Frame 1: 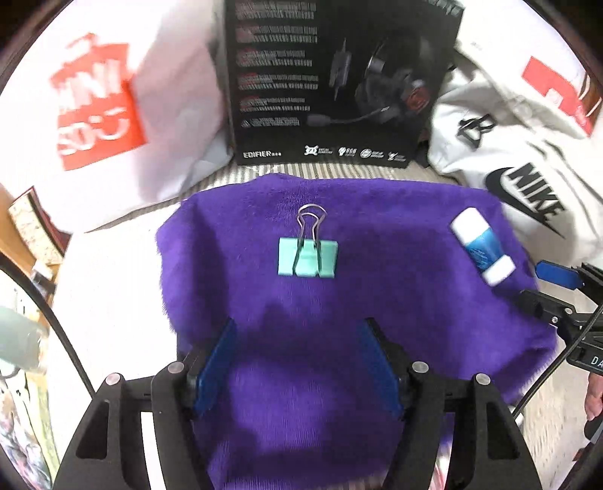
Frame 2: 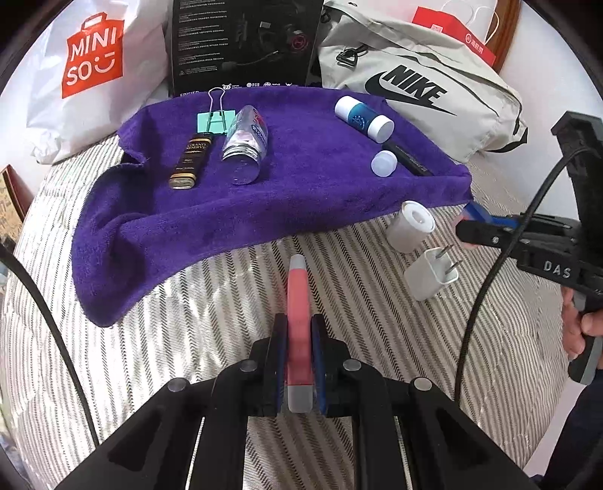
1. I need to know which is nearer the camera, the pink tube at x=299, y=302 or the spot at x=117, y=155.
The pink tube at x=299, y=302.
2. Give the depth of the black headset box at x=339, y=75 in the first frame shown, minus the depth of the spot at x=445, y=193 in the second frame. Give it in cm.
-3.6 centimeters.
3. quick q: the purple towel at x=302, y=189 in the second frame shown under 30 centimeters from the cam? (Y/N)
Y.
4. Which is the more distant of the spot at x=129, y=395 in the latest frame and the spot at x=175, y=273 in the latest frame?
The spot at x=175, y=273 in the latest frame.
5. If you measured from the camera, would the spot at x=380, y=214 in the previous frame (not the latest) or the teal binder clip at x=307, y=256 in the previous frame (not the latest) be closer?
The teal binder clip at x=307, y=256 in the previous frame (not the latest).
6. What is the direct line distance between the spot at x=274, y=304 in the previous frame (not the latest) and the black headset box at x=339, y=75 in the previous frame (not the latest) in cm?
About 20.1 centimeters.
